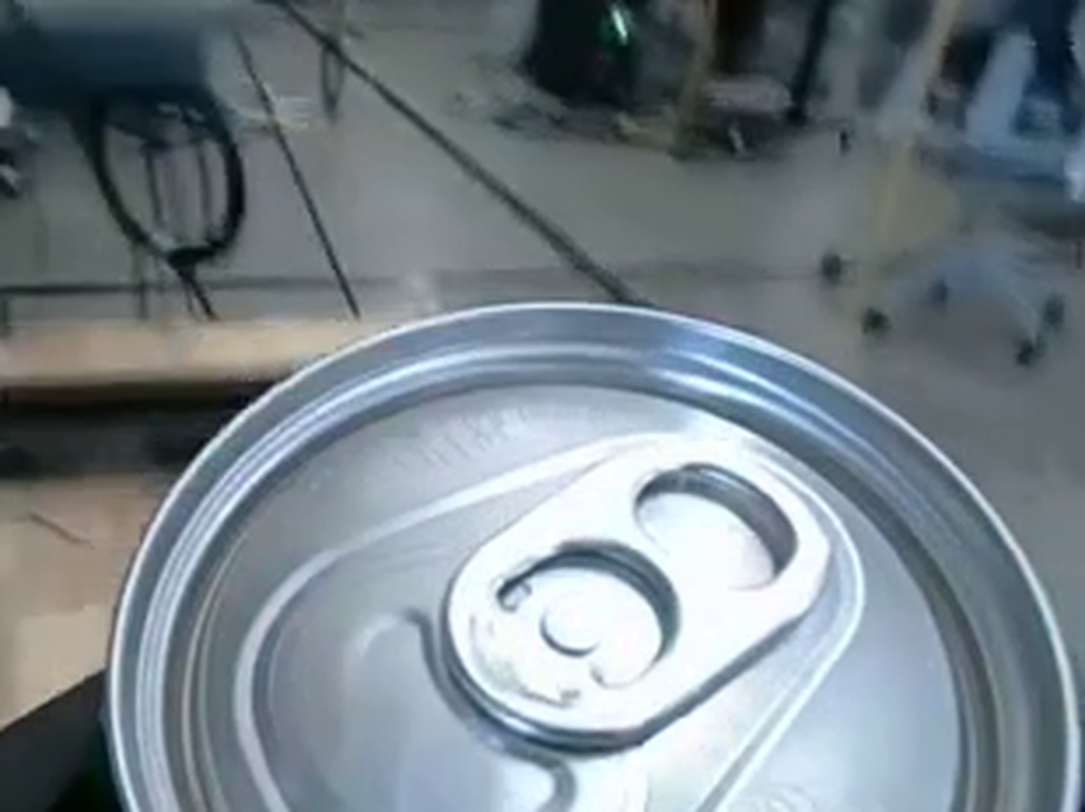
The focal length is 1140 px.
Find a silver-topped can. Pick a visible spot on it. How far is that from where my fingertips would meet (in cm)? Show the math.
Where the fingertips would meet: at (495, 711), depth ≈ 10.9 cm
Silver-topped can: at (593, 712), depth ≈ 7.0 cm
Ahead = object depth − fingertip depth = 7.0 − 10.9 = -3.9 cm
Right of the fingertips ≈ 0.2 cm
Down from the fingertips ≈ -0.7 cm
Distance = √(ahead² + right² + down²) = √((-3.9)² + 0.2² + (-0.7)²) = 4.0 cm
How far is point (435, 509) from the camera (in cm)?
7.8
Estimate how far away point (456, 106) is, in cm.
432.1
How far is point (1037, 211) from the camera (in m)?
4.045
